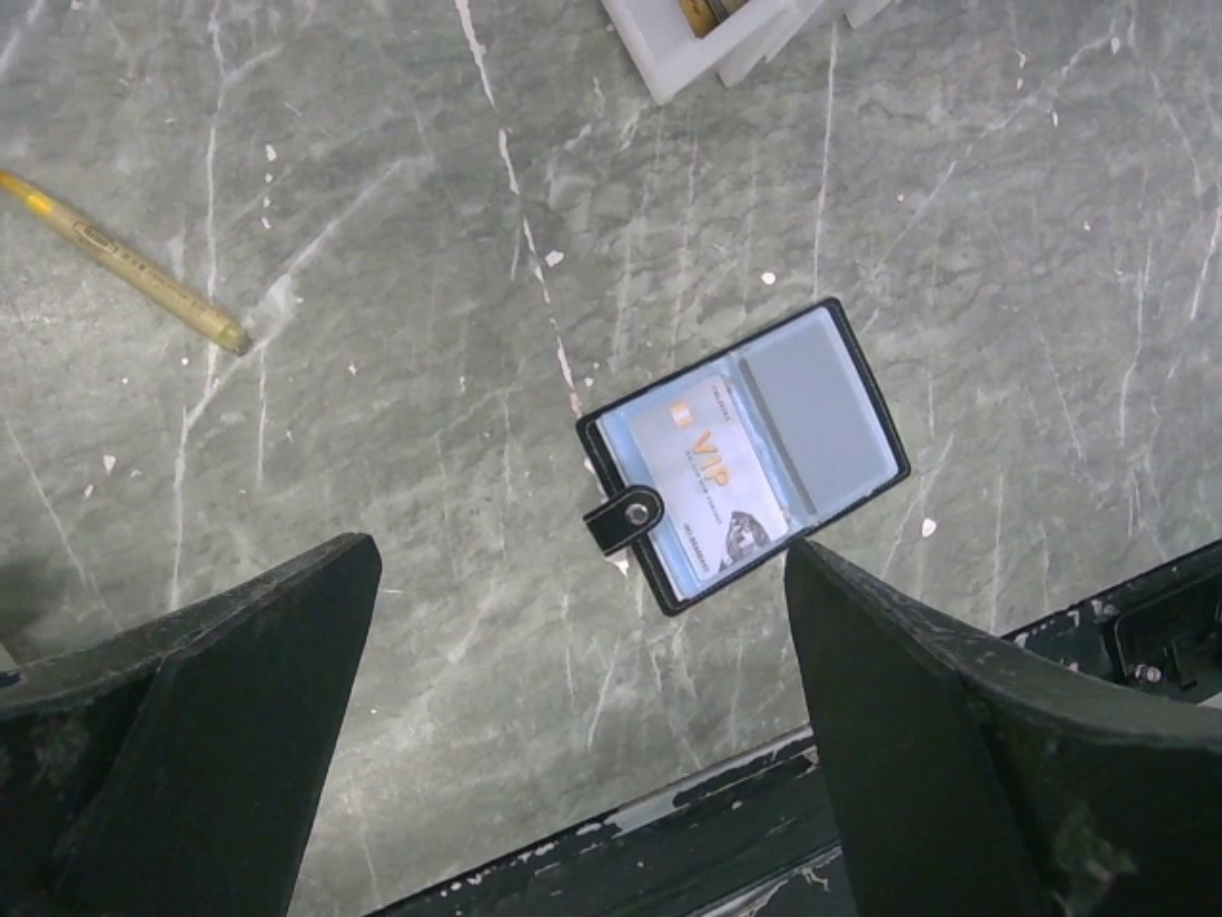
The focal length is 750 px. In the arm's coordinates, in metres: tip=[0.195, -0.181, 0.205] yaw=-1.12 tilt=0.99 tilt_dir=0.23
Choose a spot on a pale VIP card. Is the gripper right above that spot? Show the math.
Pale VIP card: at (701, 459)
Spot straight below the gripper: (479, 541)
Offset right in the picture: about 0.103 m
Offset up in the picture: about 0.039 m
Picture right, in the arm's axes = (cos(yaw), sin(yaw)) = (cos(-1.12), sin(-1.12)) = (0.436, -0.900)
Picture up, in the arm's axes = (-sin(yaw), cos(yaw)) = (0.900, 0.436)
Move = offset right * picture right + offset up * picture up = 0.103 * (0.436, -0.900) + 0.039 * (0.900, 0.436) = (0.080, -0.076) m
Goal = tip + move = (0.195, -0.181) + (0.080, -0.076) = (0.275, -0.257) m
Length of the move = sqrt(0.080^2 + (-0.076)^2) = 0.110 m
Lined up (within 0.02 m)? 0.110 >= 0.02, so no
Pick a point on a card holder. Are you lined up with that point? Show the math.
Card holder: at (757, 444)
Spot straight below the gripper: (479, 541)
Offset right in the picture: about 0.133 m
Offset up in the picture: about 0.047 m
Picture right, in the arm's axes = (cos(yaw), sin(yaw)) = (cos(-1.12), sin(-1.12)) = (0.436, -0.900)
Picture up, in the arm's axes = (-sin(yaw), cos(yaw)) = (0.900, 0.436)
Move = offset right * picture right + offset up * picture up = 0.133 * (0.436, -0.900) + 0.047 * (0.900, 0.436) = (0.100, -0.099) m
Goal = tip + move = (0.195, -0.181) + (0.100, -0.099) = (0.295, -0.280) m
Length of the move = sqrt(0.100^2 + (-0.099)^2) = 0.141 m
Lined up (within 0.02 m)? 0.141 >= 0.02, so no
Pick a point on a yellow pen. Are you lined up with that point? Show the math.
Yellow pen: at (184, 304)
Spot straight below the gripper: (479, 541)
Offset right in the picture: about -0.121 m
Offset up in the picture: about 0.094 m
Picture right, in the arm's axes = (cos(yaw), sin(yaw)) = (cos(-1.12), sin(-1.12)) = (0.436, -0.900)
Picture up, in the arm's axes = (-sin(yaw), cos(yaw)) = (0.900, 0.436)
Move = offset right * picture right + offset up * picture up = -0.121 * (0.436, -0.900) + 0.094 * (0.900, 0.436) = (0.032, 0.150) m
Goal = tip + move = (0.195, -0.181) + (0.032, 0.150) = (0.227, -0.031) m
Length of the move = sqrt(0.032^2 + 0.150^2) = 0.153 m
Lined up (within 0.02 m)? 0.153 >= 0.02, so no
